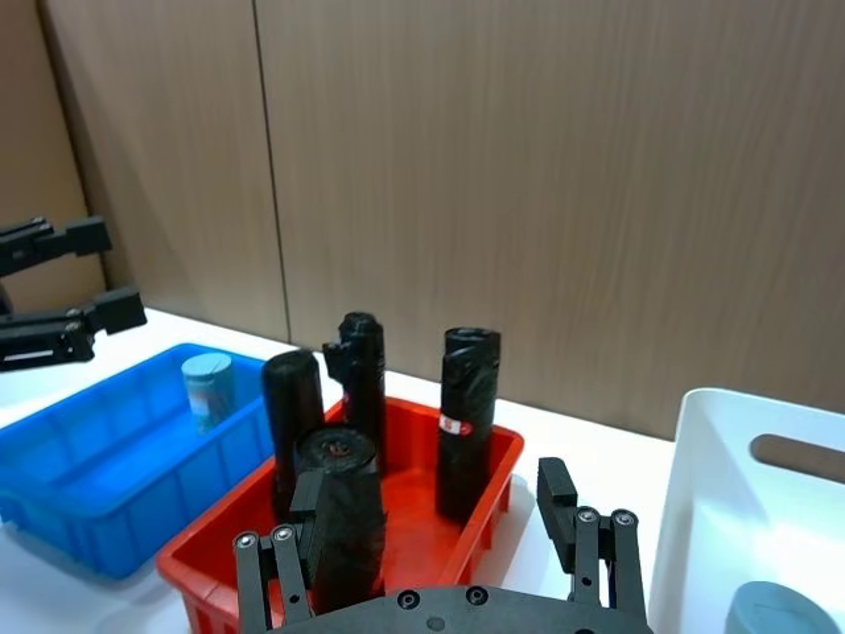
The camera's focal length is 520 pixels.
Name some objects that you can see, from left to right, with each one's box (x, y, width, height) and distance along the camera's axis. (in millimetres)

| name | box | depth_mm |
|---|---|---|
| blue plastic bin | [0, 345, 272, 234] | 506 |
| red plastic bin | [157, 399, 367, 235] | 420 |
| black plastic bag roll | [261, 350, 64, 173] | 357 |
| black plastic bag roll | [297, 425, 89, 189] | 285 |
| black plastic bag roll | [323, 312, 63, 157] | 441 |
| black plastic bag roll | [436, 328, 64, 195] | 398 |
| white plastic basket | [648, 390, 197, 244] | 449 |

